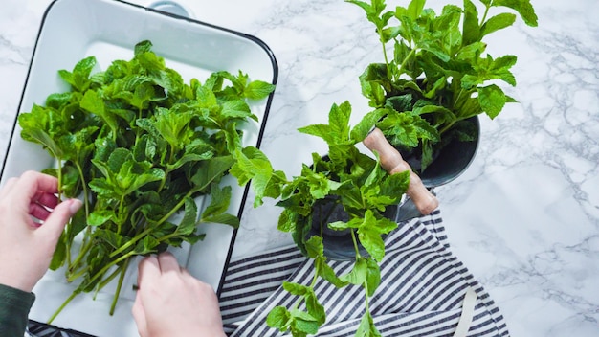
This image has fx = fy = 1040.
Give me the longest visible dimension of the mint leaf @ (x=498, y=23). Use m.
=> 0.050
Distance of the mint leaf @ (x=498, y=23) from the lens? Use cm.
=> 136.6
